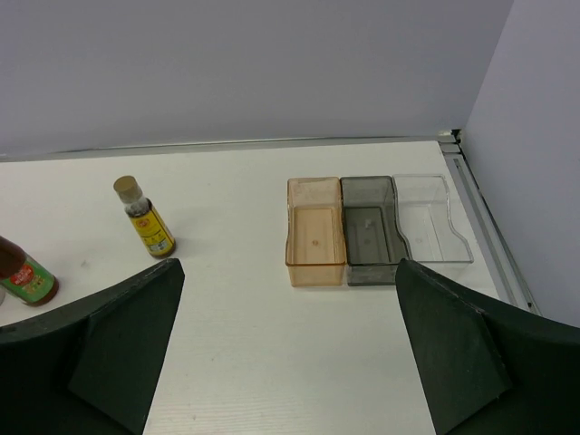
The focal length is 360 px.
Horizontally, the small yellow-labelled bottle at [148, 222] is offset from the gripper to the left.
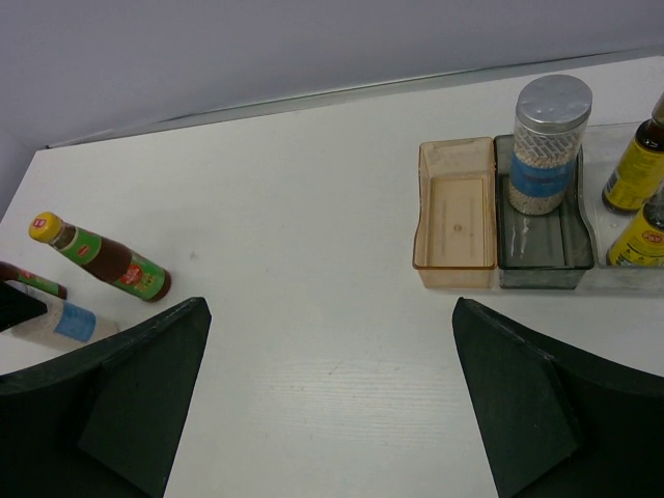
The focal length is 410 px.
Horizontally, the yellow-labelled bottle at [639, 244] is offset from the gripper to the right.
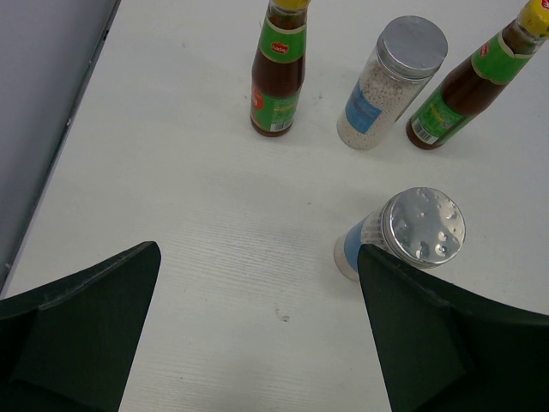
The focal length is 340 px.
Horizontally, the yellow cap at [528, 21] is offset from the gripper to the right.
